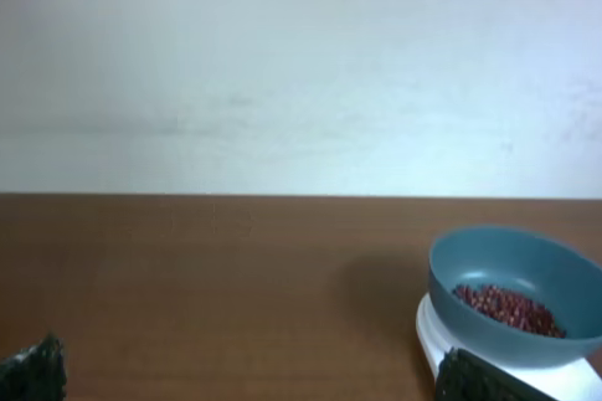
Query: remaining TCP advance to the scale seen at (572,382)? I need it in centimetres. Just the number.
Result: 20.5
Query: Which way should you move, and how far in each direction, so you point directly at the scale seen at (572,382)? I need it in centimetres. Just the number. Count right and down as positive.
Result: [+30.1, +23.1]
